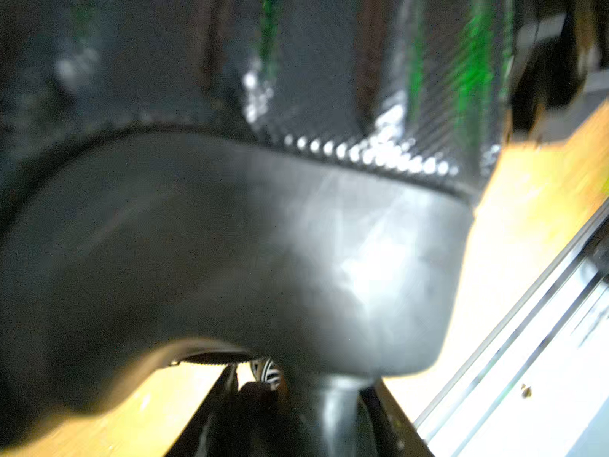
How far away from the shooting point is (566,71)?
0.133m

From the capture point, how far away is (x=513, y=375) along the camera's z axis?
0.928 ft

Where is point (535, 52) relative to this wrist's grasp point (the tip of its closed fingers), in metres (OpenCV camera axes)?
(0.121, -0.133, 0.041)

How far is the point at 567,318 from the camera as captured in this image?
0.304 metres

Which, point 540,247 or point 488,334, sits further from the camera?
point 540,247

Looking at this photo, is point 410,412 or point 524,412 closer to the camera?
point 410,412

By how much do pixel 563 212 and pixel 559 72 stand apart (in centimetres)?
25.9

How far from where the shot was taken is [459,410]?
0.267 meters

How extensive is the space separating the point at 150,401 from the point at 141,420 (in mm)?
15

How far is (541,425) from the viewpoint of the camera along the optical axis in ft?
0.927

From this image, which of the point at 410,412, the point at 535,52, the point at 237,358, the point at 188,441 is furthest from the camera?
the point at 410,412

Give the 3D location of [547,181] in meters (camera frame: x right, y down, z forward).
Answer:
(0.282, -0.052, 0.318)

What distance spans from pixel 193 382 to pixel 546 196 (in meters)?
0.420

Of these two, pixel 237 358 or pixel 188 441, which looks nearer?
pixel 188 441

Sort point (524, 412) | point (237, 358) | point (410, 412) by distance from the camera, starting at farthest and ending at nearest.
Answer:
point (524, 412) → point (410, 412) → point (237, 358)

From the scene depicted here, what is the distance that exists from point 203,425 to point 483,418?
32.1 centimetres

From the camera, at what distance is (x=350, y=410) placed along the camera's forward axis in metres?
0.063

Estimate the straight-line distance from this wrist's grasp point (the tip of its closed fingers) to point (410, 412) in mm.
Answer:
227

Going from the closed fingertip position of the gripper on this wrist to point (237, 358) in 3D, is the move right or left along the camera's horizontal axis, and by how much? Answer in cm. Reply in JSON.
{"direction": "left", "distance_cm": 1.8}

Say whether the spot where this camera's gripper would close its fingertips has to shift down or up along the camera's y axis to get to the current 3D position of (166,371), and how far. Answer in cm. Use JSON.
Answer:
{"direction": "down", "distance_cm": 6.4}

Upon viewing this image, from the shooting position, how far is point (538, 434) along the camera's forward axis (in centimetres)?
28.1

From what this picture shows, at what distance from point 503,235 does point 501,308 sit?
0.074 metres

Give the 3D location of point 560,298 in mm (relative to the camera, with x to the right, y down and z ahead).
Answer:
(284, 73, 305)

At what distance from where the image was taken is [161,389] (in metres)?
0.208

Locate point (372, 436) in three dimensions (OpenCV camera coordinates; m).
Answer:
(0.018, 0.053, 0.071)

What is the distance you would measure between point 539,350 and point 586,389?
0.069 m

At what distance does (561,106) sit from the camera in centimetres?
13.9
